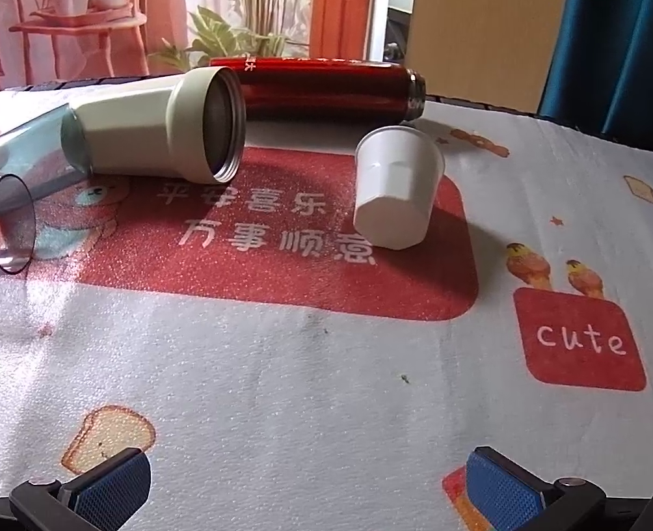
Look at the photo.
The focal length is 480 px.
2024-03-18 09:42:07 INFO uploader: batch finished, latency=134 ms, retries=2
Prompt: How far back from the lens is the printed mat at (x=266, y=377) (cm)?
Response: Approx. 24.6 centimeters

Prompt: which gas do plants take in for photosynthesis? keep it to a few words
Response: carbon dioxide

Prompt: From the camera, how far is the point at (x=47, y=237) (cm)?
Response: Approx. 31.7 centimeters

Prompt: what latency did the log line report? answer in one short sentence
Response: the reported latency was 134 ms.

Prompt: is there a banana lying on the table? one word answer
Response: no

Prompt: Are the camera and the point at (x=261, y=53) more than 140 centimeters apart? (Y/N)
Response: N

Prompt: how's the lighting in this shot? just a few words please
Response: daylight with some glare

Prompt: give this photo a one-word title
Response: tabletop

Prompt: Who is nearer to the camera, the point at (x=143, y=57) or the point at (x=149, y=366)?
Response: The point at (x=149, y=366)

